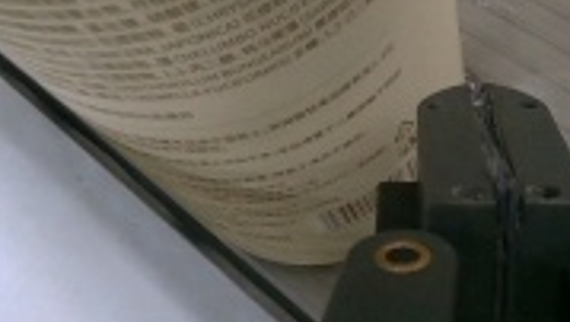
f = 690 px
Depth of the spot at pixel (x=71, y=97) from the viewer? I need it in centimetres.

11.6

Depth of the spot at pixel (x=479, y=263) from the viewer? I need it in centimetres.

7.9

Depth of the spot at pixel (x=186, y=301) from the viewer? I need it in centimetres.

19.0

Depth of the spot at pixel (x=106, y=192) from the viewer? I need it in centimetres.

21.0

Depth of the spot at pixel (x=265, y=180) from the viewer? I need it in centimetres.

13.1

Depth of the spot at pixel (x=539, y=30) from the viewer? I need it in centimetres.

19.0

